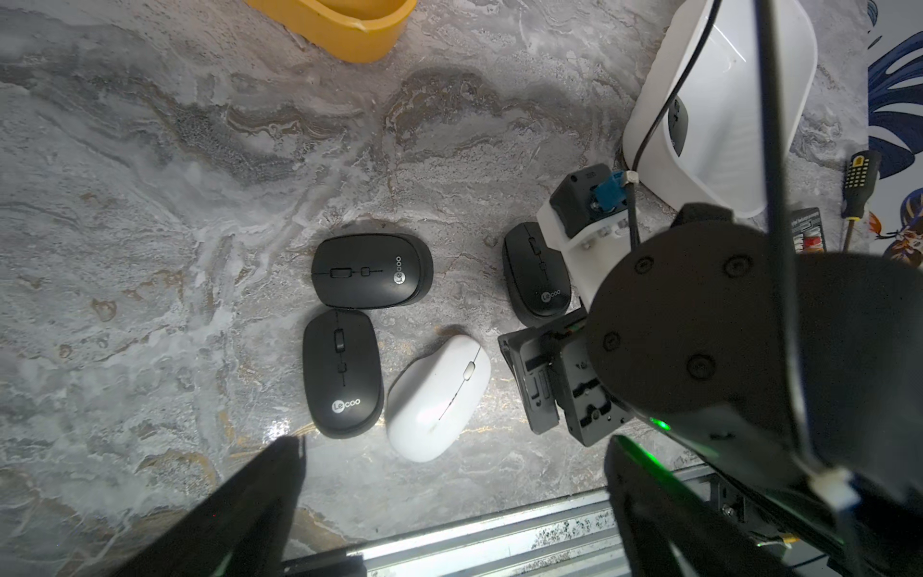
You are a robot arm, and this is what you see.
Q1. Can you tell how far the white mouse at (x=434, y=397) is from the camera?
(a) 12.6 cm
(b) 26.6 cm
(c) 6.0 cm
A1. (b)

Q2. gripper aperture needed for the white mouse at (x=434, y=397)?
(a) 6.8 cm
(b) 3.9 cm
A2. (a)

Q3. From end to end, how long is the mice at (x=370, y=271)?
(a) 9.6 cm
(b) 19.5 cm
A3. (a)

